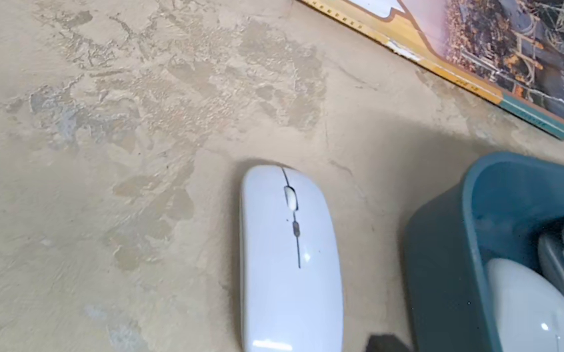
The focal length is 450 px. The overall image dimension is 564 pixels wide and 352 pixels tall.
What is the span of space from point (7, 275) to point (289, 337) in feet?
0.463

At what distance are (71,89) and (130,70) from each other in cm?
4.1

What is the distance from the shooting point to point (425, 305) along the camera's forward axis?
0.288 meters

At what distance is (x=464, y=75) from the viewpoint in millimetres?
402

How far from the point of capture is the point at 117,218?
0.785ft

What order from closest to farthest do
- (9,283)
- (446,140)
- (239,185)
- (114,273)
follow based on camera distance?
(9,283)
(114,273)
(239,185)
(446,140)

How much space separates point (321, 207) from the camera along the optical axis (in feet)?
0.915

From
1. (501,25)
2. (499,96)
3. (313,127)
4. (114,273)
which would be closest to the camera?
(114,273)

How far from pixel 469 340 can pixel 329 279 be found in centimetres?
6.5

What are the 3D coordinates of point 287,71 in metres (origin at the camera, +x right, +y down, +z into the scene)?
(0.001, -0.073, 0.335)

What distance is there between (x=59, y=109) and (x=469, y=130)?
31.2 centimetres

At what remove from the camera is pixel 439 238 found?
0.284m

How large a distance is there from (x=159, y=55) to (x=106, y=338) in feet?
0.547

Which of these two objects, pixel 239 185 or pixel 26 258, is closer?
pixel 26 258

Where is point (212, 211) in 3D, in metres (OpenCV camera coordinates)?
(-0.043, 0.018, 0.269)

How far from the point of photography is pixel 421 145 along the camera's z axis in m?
0.366

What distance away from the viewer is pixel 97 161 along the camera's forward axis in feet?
0.801

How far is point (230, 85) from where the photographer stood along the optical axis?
0.307m

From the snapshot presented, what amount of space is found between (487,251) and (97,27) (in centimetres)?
29.7

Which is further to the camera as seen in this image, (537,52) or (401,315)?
(537,52)

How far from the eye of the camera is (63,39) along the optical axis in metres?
0.259

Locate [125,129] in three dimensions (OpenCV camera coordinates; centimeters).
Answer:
(-9.6, -2.6, 25.9)
